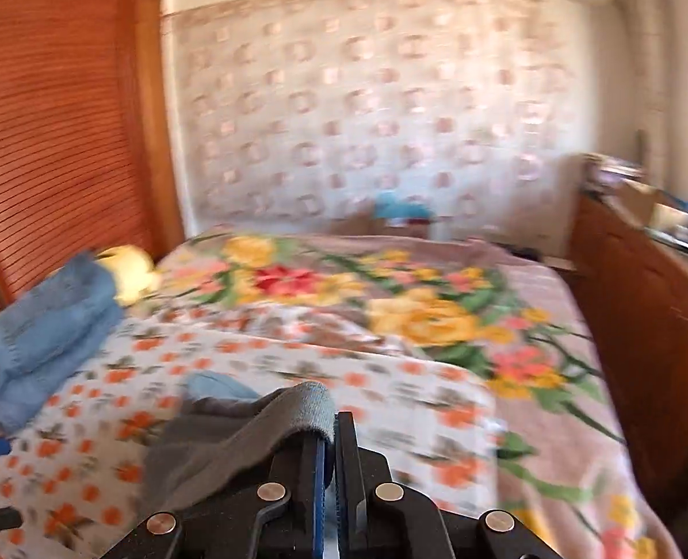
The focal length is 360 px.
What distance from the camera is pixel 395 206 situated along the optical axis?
6.408ft

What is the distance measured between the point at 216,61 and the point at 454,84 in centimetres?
133.8

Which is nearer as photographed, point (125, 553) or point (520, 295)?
point (125, 553)

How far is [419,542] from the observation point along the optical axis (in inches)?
2.14

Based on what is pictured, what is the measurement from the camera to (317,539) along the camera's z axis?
61 millimetres

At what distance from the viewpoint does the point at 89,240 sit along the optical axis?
0.948 metres

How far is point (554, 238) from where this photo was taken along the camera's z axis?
1.848 m

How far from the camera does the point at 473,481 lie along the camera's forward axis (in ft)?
0.853

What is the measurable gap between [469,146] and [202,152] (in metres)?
1.558

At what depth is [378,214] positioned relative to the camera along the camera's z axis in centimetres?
195.6

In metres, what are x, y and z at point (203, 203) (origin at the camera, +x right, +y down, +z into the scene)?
(-0.897, -0.517, 2.180)

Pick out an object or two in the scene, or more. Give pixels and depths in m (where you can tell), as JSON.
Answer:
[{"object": "floral blanket", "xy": [388, 296], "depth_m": 1.047}, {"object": "grey waistband", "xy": [295, 405]}, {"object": "wooden slatted panel", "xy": [14, 142]}]

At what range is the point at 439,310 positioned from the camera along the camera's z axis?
98.1 centimetres

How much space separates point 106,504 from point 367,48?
2.046 meters

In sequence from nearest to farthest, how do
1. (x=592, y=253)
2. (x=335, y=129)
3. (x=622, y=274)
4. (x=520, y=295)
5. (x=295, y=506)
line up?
(x=295, y=506) < (x=520, y=295) < (x=622, y=274) < (x=592, y=253) < (x=335, y=129)

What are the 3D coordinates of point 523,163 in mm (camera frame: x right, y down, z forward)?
(973, -662, 1721)

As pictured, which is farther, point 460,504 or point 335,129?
point 335,129

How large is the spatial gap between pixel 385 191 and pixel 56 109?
1.653 metres
